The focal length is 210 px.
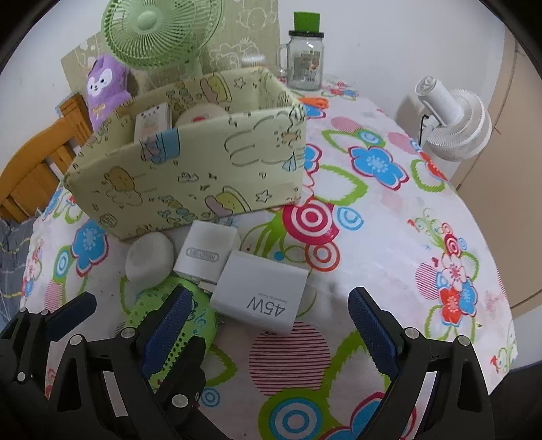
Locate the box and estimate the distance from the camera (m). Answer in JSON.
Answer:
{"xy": [190, 176], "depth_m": 0.137}

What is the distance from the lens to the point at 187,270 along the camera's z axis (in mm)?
141

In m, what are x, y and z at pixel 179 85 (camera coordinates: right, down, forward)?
(-0.110, -0.179, 0.191)

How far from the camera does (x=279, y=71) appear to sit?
0.432 meters

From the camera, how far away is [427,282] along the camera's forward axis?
14.8cm

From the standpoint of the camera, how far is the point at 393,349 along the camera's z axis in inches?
2.37

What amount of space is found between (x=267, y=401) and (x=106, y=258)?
0.209 metres

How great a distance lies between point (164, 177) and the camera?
131 mm

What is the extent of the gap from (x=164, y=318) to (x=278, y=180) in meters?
0.126

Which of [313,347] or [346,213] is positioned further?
[346,213]

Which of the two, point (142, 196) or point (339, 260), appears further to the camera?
point (339, 260)

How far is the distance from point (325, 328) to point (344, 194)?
0.438ft

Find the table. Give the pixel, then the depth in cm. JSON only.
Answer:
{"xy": [389, 237], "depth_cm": 17.5}

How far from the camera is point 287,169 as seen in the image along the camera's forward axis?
154 mm

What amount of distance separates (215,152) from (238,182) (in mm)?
33

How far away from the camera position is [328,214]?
0.192 metres

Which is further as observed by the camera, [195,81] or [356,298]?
[195,81]

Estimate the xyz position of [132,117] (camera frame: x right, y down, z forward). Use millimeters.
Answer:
(-180, -149, 199)

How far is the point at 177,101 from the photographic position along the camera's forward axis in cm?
20.5
